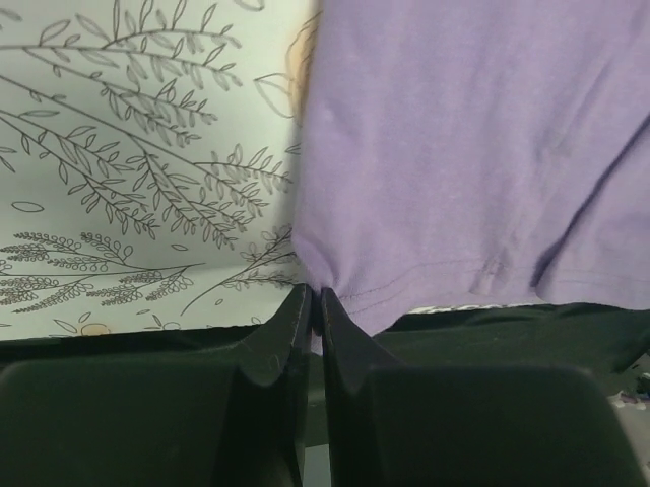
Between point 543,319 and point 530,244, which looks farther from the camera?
point 543,319

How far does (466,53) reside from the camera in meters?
0.13

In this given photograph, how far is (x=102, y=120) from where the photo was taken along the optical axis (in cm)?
11.1

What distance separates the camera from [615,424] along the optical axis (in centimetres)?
3.0

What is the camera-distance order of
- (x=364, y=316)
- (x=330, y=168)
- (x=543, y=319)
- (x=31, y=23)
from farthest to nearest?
(x=543, y=319) > (x=364, y=316) > (x=330, y=168) > (x=31, y=23)

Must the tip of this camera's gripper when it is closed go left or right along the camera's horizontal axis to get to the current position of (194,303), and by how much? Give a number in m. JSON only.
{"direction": "left", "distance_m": 0.050}

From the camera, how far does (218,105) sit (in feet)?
0.38

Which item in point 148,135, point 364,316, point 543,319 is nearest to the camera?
point 148,135

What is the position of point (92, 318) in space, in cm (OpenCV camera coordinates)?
(-8.9, 2.8, 15.6)

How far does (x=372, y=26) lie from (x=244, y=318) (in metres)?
0.12

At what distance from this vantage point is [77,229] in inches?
5.14

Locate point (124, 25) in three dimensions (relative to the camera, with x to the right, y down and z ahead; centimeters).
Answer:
(-4.8, -5.5, 9.9)

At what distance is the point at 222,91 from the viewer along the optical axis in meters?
0.12

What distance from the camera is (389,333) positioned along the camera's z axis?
0.713ft

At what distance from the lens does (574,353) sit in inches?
11.66

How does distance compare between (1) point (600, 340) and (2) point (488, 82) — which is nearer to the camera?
(2) point (488, 82)

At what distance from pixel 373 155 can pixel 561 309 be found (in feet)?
0.62

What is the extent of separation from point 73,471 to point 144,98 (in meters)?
0.10

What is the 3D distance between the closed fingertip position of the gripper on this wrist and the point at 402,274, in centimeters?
5.3

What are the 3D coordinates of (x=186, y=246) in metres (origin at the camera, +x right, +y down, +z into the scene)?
(-0.048, 0.000, 0.146)

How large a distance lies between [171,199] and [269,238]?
0.04 metres

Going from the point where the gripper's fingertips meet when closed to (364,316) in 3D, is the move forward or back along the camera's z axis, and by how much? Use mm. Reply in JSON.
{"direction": "forward", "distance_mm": 40}

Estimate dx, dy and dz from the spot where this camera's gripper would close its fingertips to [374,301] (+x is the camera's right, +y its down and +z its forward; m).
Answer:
(0.028, 0.008, 0.037)

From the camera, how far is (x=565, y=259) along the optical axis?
201mm

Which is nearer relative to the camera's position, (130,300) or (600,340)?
(130,300)

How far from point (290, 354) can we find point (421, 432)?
6.1cm

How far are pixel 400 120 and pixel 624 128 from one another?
0.332 feet
